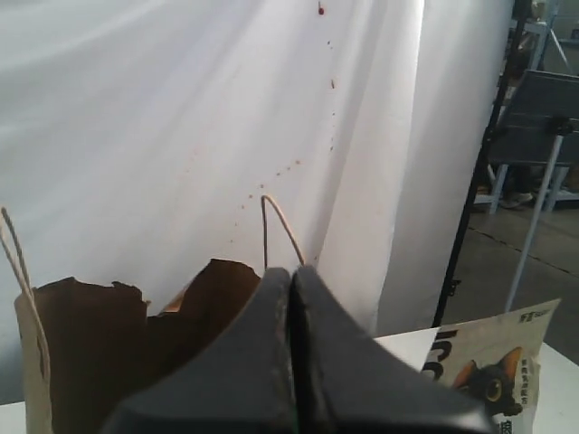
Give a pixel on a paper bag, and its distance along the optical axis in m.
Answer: column 118, row 353, 0.44 m
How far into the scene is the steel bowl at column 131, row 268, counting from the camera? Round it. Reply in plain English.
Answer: I don't see the steel bowl anywhere in the frame.
